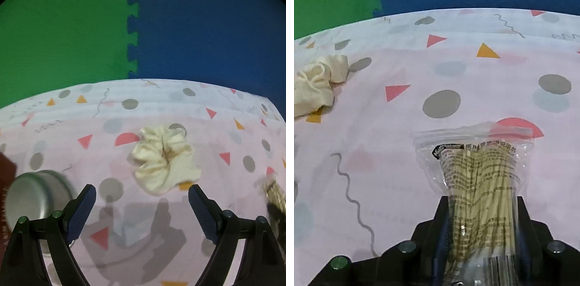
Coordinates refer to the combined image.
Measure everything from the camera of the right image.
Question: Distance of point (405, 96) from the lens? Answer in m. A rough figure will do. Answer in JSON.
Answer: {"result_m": 0.20}

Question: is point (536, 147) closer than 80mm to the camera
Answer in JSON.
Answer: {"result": false}

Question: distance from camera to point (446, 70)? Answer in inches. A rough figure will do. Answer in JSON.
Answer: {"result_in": 9}

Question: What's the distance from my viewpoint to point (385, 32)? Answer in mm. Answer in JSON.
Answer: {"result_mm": 316}

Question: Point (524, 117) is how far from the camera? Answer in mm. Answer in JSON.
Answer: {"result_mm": 161}

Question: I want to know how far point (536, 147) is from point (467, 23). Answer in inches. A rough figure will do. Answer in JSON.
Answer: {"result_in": 9}

